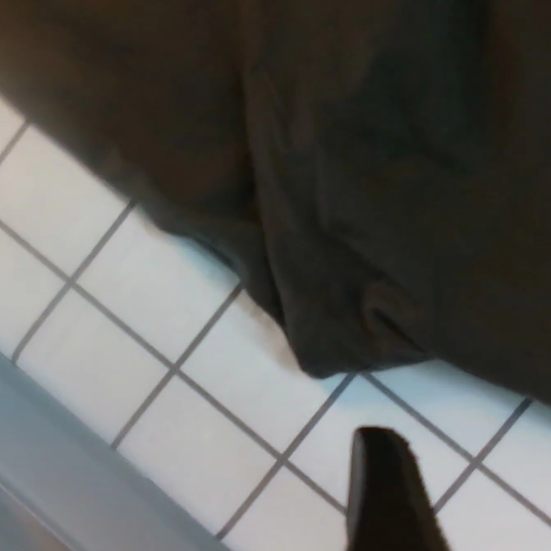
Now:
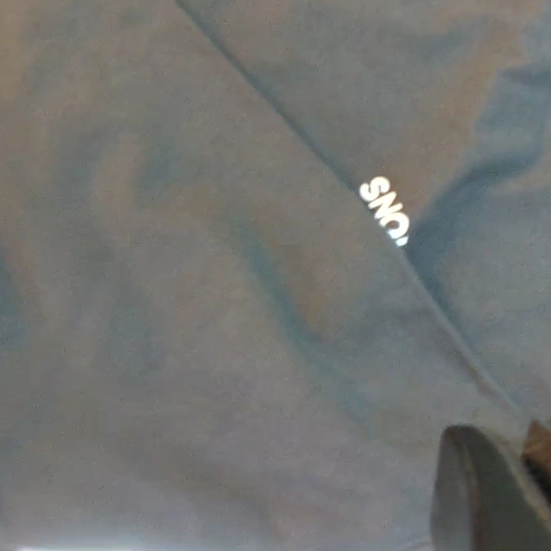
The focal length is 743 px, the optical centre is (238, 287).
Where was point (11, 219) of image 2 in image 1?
[506, 54]
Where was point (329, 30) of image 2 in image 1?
out of view
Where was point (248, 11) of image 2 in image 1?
out of view
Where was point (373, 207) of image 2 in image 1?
out of view
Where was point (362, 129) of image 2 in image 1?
out of view
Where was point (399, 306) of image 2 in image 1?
out of view
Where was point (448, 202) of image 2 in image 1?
out of view
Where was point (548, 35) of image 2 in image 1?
out of view
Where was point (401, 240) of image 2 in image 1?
out of view
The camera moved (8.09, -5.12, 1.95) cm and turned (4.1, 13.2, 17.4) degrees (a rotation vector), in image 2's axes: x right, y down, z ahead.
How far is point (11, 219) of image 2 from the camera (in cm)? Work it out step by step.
Same point in image 1: (506, 54)
Lens distortion: small
With the camera's turn undone = (506, 54) rotated by (-4.1, -13.2, -17.4) degrees = (256, 79)
Disparity in x = 256 - 11 = 245 px
Pixels from centre = 256 - 238 = 18 px
Depth = (focal length * move right - pixels from centre * move ahead) / disparity = (743 * 8.09 - 18 * 1.95) / 245 = (6010.87 - 35.1) / 245 = 5975.77 / 245 = 24.4 cm
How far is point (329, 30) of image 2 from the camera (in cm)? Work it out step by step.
Same point in image 1: out of view, so can't triangulate
Depth ~ 26.0 cm
